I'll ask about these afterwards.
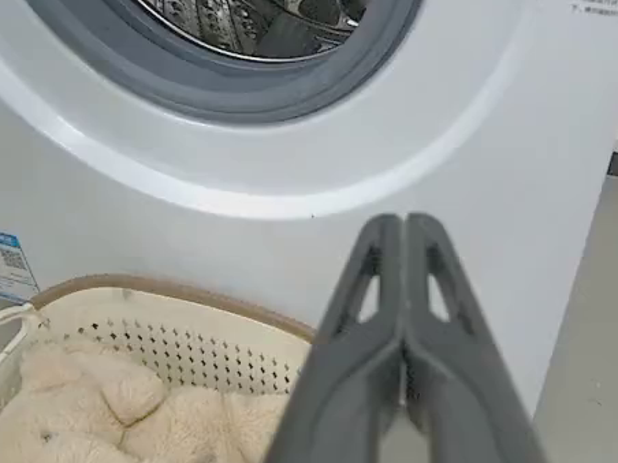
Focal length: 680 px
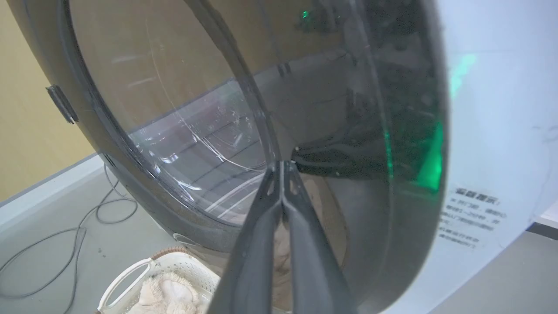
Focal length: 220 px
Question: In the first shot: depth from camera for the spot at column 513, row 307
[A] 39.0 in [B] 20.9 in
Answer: B

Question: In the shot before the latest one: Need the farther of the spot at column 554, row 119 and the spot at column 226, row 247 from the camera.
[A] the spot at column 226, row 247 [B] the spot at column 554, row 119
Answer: A

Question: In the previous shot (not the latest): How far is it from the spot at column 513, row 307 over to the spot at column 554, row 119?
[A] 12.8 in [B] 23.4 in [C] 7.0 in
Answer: C

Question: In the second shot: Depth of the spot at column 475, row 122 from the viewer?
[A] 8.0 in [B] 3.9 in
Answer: B

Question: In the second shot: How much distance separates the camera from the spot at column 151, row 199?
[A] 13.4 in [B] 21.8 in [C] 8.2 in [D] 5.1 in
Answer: A

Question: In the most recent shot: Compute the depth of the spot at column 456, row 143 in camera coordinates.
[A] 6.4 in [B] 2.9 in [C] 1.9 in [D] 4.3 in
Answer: D

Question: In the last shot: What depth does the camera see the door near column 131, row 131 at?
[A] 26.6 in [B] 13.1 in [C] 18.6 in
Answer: B

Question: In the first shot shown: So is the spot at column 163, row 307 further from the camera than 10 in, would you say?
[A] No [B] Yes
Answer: B

